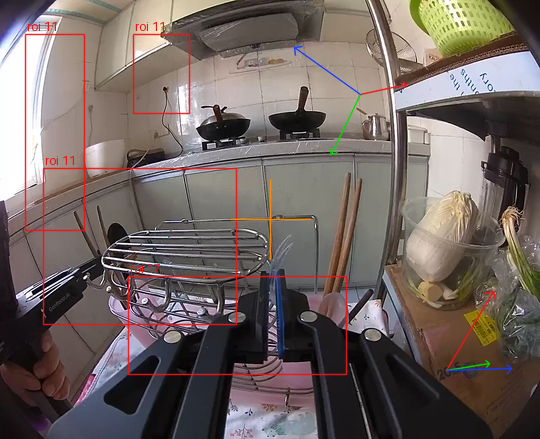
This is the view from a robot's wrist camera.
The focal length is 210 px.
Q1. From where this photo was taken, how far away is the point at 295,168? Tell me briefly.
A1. Estimated at 85.4 centimeters.

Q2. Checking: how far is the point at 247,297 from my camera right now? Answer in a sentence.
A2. The depth is 10.2 centimeters.

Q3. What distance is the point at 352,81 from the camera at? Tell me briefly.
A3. Estimated at 110.5 centimeters.

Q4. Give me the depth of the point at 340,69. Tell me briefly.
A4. Looks like 108.5 centimeters.

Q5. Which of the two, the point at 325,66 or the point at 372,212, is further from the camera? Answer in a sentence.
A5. The point at 325,66 is the farther one.

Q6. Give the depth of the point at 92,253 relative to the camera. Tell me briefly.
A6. Somewhere near 19.3 centimeters.

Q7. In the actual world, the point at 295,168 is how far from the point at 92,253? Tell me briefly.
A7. About 78.7 centimeters apart.

